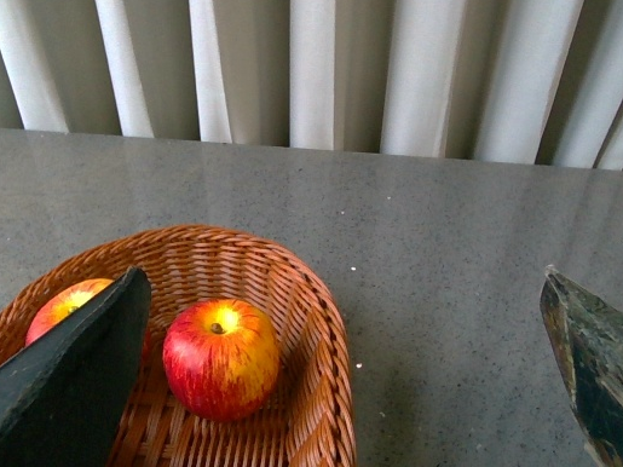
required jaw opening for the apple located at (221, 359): 7.4 centimetres
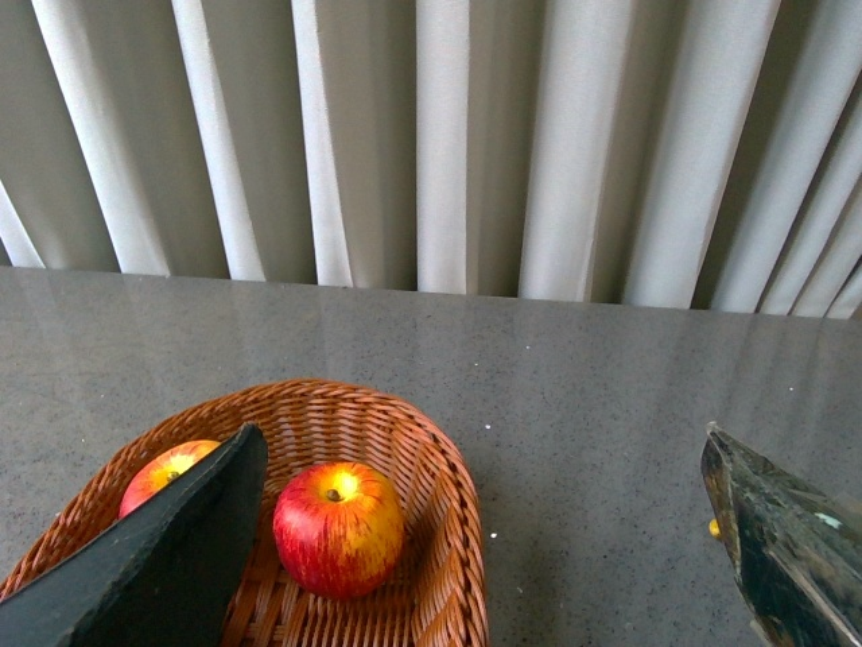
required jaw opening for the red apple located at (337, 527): 7.4 centimetres
